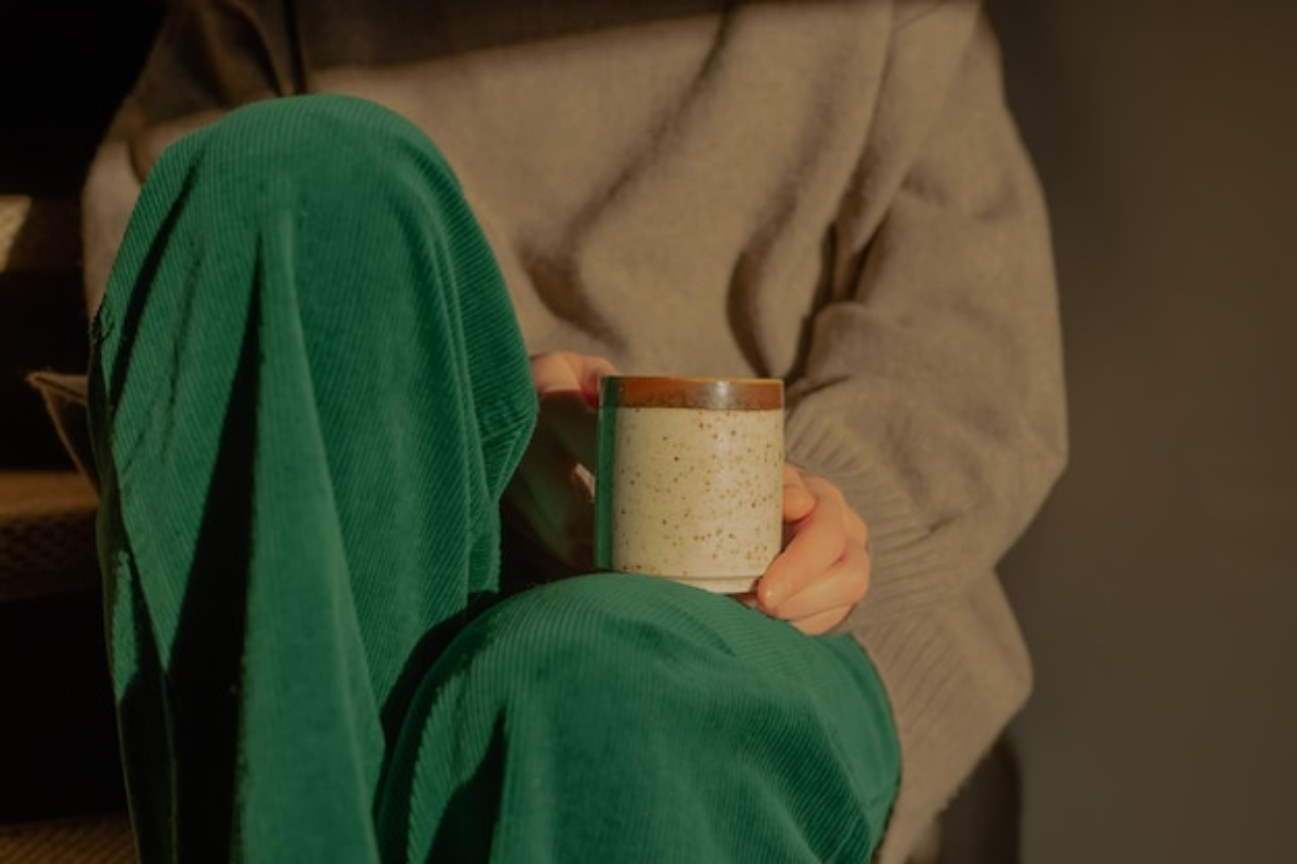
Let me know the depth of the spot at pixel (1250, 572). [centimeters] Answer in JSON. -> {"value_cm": 113.3}
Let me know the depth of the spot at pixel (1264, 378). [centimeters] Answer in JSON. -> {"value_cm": 111.8}
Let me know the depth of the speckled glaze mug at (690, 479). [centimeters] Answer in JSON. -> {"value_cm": 86.3}
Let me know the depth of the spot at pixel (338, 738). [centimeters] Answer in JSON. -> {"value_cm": 74.2}
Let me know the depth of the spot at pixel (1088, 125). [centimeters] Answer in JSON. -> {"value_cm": 123.8}
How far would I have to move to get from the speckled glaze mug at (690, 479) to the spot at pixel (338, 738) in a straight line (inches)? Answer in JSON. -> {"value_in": 8.1}
